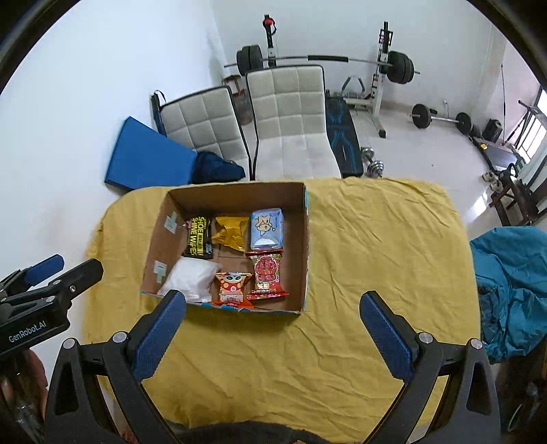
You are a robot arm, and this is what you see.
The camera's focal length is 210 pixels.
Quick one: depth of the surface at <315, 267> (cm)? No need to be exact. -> 44 centimeters
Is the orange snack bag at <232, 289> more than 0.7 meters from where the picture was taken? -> nope
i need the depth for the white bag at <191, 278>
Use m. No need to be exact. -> 0.39 meters
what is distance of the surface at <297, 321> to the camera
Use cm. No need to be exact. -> 39 centimeters
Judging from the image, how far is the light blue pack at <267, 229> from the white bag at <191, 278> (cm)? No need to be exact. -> 19 centimeters
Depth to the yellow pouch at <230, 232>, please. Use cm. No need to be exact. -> 45 centimeters
